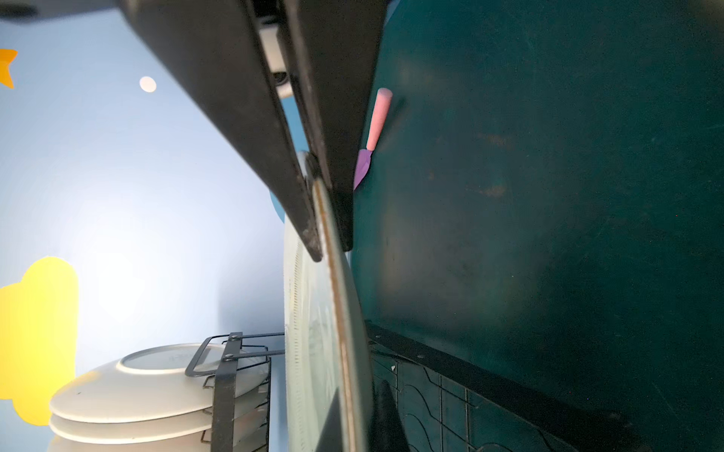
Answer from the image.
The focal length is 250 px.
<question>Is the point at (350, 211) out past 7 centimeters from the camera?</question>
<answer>Yep.</answer>
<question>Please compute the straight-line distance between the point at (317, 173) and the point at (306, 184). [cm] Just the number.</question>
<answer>0.5</answer>
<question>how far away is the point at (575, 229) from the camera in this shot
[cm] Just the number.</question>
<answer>18.7</answer>
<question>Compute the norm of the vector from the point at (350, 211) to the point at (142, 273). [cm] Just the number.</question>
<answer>53.9</answer>
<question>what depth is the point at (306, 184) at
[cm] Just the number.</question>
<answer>7.7</answer>
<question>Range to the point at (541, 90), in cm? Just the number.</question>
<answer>21.4</answer>
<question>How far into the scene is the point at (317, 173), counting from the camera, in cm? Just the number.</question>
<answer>7.9</answer>
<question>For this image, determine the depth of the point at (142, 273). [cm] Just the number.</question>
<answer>46.1</answer>
